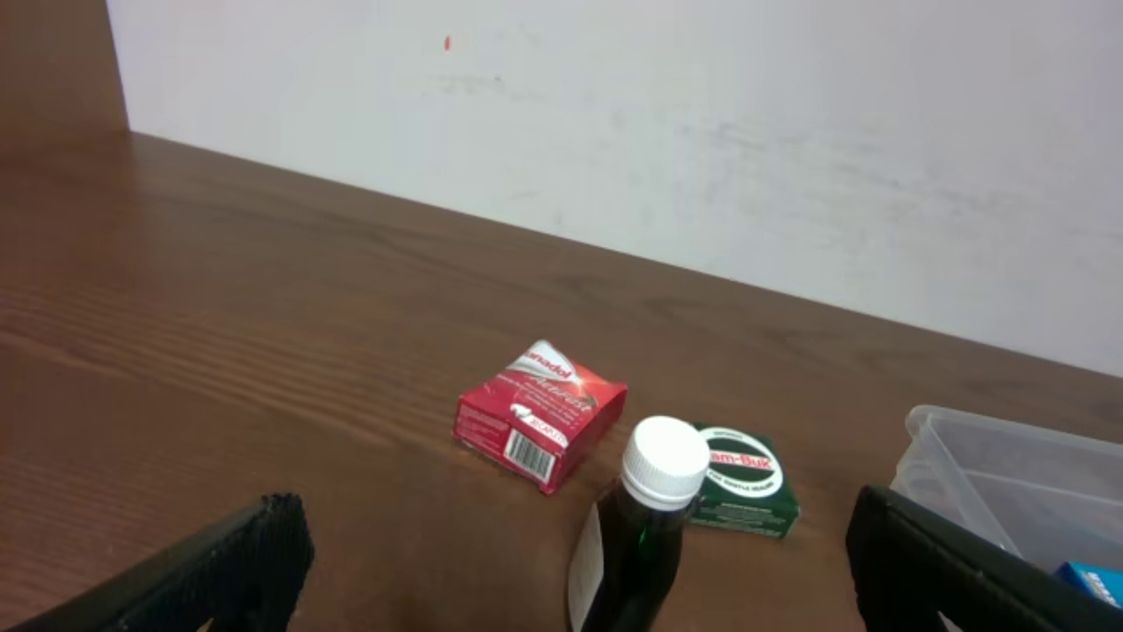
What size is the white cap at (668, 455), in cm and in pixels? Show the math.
True span: about 3.3 cm
Opposite edges: (644, 504), (684, 424)
Span in pixels = sqrt((684 - 644)^2 + (504 - 424)^2) = 89 px
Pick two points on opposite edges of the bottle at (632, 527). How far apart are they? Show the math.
True span: about 3.9 cm
Opposite edges: (590, 512), (679, 545)
Span in pixels = sqrt((679 - 590)^2 + (545 - 512)^2) = 95 px
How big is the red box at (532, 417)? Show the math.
True span: about 7.7 cm
Opposite edges: (504, 465), (568, 360)
Span in pixels = sqrt((568 - 504)^2 + (465 - 360)^2) = 123 px
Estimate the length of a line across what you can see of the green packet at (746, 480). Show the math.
True span: about 5.7 cm
Opposite edges: (744, 531), (749, 436)
Span in pixels = sqrt((749 - 744)^2 + (531 - 436)^2) = 95 px
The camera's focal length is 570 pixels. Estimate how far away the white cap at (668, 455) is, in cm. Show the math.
Depth = focal length * true span / span in pixels = 570 * 3.3 / 89 = 21.1 cm
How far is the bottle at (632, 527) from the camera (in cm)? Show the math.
Depth = focal length * true span / span in pixels = 570 * 3.9 / 95 = 23.4 cm
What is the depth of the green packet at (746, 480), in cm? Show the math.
Depth = focal length * true span / span in pixels = 570 * 5.7 / 95 = 34.2 cm
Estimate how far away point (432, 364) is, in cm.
39.7
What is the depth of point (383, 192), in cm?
62.9
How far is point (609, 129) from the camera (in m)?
0.560
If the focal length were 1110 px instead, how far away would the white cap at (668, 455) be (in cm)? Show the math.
Depth = focal length * true span / span in pixels = 1110 * 3.3 / 89 = 41.2 cm
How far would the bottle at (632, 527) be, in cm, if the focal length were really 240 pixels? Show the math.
Depth = focal length * true span / span in pixels = 240 * 3.9 / 95 = 9.9 cm
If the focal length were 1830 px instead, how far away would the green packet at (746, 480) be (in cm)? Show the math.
Depth = focal length * true span / span in pixels = 1830 * 5.7 / 95 = 109.8 cm
